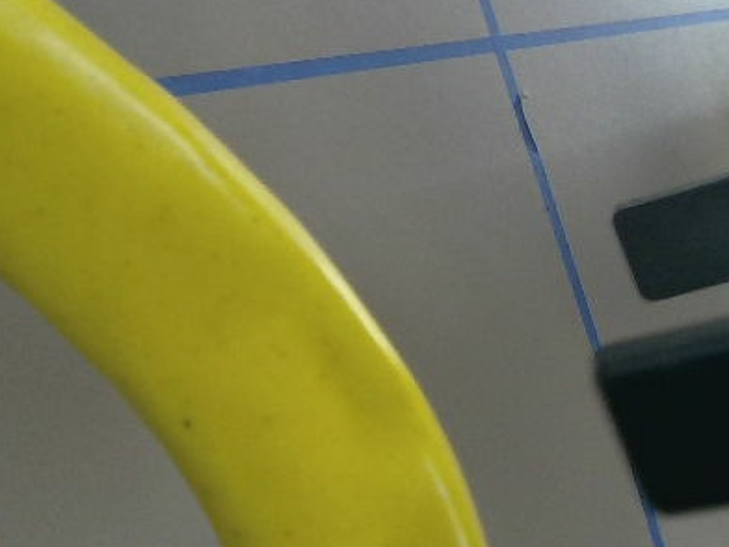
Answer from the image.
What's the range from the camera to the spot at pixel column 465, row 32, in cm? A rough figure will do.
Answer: Roughly 55 cm from the viewpoint.
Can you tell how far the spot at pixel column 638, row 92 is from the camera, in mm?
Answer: The depth is 672 mm.
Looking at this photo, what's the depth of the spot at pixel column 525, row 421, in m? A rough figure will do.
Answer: About 0.52 m from the camera.
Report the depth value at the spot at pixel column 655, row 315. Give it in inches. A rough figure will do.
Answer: The depth is 25 in.
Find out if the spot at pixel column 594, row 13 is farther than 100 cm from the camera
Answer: no
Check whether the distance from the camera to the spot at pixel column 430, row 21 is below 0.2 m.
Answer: no
